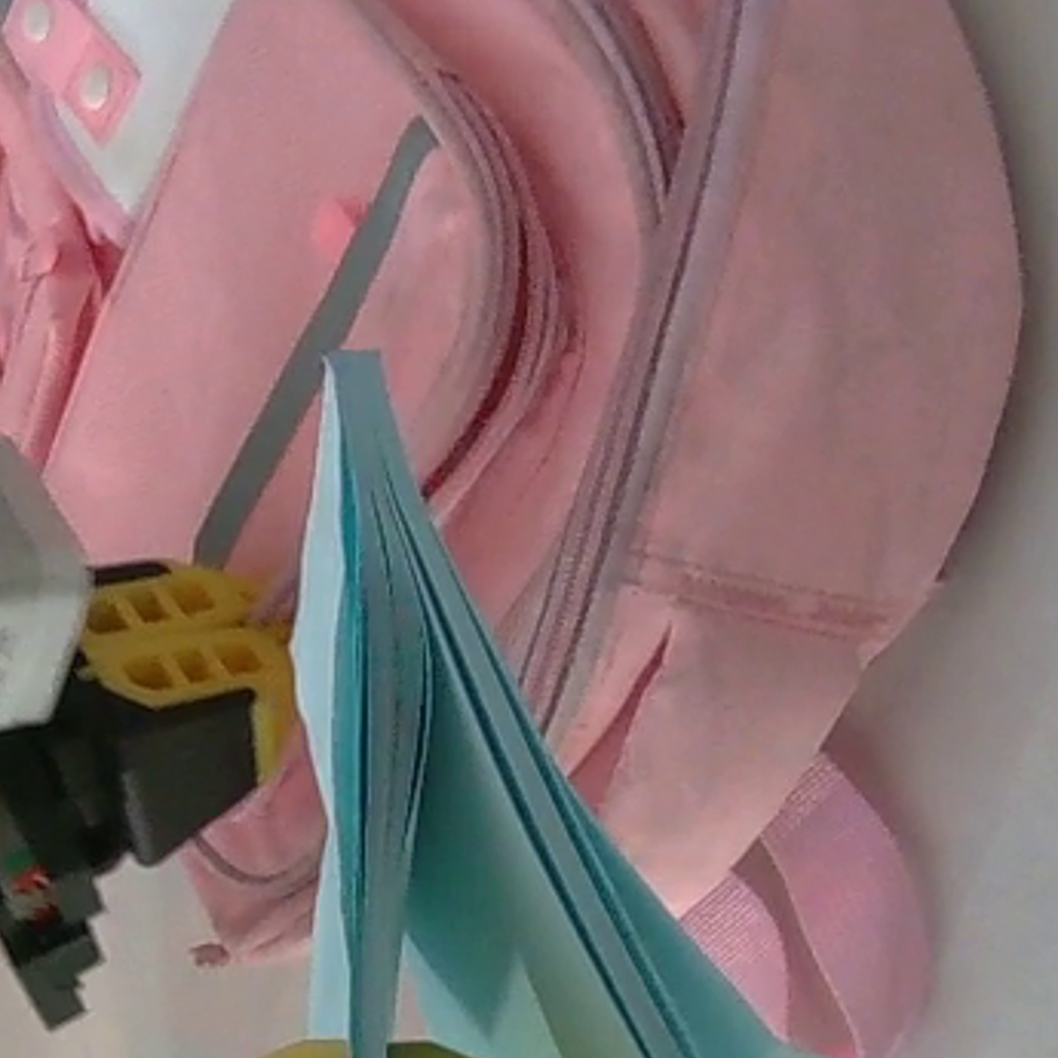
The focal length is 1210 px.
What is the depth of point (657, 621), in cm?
21.6
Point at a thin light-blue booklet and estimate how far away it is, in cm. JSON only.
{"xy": [651, 1038], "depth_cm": 8.4}
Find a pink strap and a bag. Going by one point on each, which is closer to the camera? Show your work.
Pink strap: pixel (829, 958), depth: about 26.1 cm
Bag: pixel (651, 200), depth: about 22.4 cm
Comparison: 22.4 < 26.1
Closer: bag
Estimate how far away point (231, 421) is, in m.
0.305
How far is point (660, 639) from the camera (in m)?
0.219
